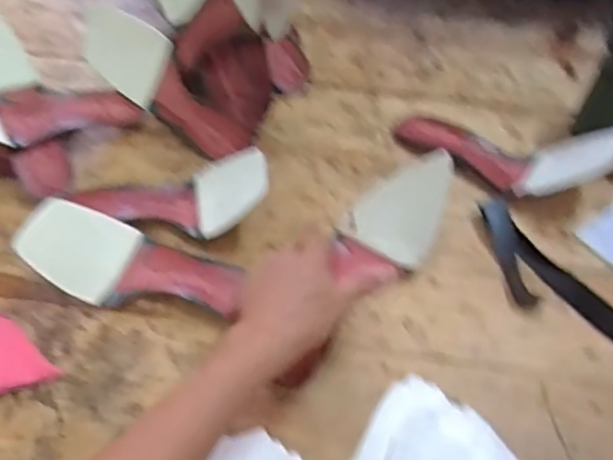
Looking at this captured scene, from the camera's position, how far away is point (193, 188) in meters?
0.628

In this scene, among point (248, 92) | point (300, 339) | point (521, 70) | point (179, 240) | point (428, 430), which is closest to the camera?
point (300, 339)

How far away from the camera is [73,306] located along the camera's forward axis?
0.545 metres

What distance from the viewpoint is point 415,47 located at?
2.717ft

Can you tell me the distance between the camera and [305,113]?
0.729m

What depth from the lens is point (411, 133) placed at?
70.1cm

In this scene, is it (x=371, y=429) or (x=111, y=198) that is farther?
(x=111, y=198)

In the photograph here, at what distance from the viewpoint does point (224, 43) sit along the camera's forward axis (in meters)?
0.682

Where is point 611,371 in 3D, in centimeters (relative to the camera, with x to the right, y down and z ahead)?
(26.7, 12.5, 51.1)

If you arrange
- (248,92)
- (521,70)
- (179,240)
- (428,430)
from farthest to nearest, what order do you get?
(521,70) → (248,92) → (179,240) → (428,430)

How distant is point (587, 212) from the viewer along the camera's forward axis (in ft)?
2.095

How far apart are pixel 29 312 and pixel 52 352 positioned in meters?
0.054

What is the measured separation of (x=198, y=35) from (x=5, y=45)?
23.8 cm

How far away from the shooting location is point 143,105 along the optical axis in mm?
722

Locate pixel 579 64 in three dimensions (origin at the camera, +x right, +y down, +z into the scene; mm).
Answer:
(370, -223, 803)

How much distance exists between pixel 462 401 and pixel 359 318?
0.115 m

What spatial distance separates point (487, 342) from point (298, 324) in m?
0.215

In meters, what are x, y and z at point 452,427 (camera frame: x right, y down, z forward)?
(0.117, 0.159, 0.468)

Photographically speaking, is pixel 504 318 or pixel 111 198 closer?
pixel 504 318

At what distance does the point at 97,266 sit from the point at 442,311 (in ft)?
1.072

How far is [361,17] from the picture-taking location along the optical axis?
2.841 feet

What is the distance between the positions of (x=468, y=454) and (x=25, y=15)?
33.21 inches
